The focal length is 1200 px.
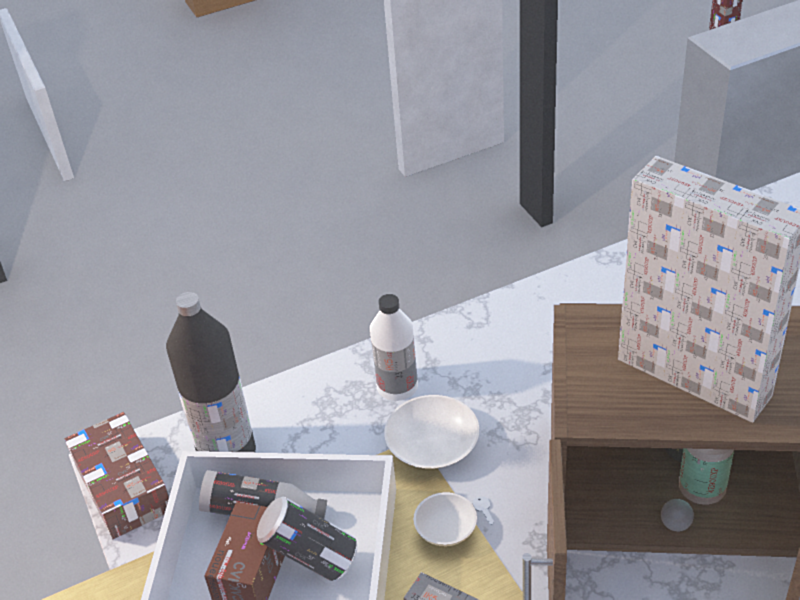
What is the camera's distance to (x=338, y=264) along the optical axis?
3475mm

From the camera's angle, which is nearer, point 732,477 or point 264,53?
point 732,477

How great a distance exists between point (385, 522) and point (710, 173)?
1127 millimetres

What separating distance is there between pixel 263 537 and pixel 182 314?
1.017 feet

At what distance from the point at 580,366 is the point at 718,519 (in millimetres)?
300

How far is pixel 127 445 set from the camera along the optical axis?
5.697ft

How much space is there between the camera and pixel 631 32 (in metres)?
4.280

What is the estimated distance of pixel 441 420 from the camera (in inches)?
70.85

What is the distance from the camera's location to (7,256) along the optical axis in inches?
142.01

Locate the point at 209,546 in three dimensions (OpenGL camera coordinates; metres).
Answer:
(-0.265, -0.342, -1.665)

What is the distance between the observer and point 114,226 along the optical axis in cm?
367.7

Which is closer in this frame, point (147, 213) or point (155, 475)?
point (155, 475)

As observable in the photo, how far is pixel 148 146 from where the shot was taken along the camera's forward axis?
156.46 inches

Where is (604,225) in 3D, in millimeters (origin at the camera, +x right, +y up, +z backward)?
(600, 219, -3519)

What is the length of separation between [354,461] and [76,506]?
1448mm

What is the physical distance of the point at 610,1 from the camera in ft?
14.589

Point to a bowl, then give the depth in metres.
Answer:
(445, 519), 1.669 metres

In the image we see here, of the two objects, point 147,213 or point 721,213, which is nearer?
point 721,213
